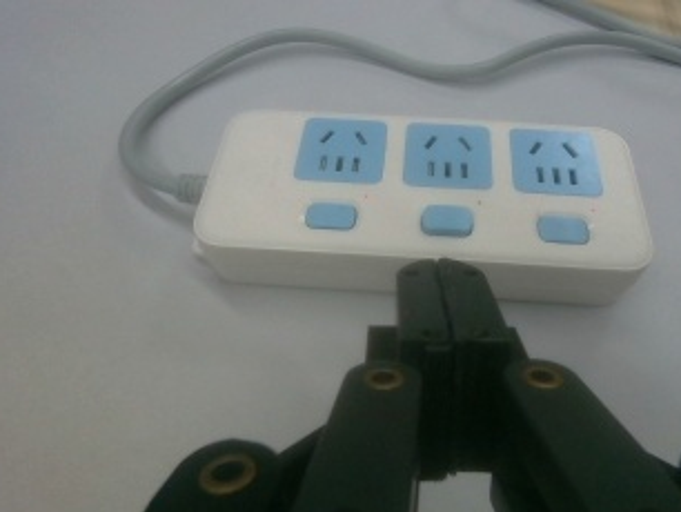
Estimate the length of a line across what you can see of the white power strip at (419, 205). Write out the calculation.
Real size ≈ 16.3 cm
Endpoints: (205, 192), (643, 219)
Size in the image = √((643 - 205)² + (219 - 192)²) = 439 px
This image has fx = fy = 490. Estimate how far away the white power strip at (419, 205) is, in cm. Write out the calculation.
Distance = focal length · real size / size in the image = 490 · 16.3 / 439 = 18.2 cm
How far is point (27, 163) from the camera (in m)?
0.228
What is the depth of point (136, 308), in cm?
19.0
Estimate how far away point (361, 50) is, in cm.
26.6
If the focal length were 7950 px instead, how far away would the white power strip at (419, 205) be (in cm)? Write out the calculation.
Distance = focal length · real size / size in the image = 7950 · 16.3 / 439 = 295.2 cm
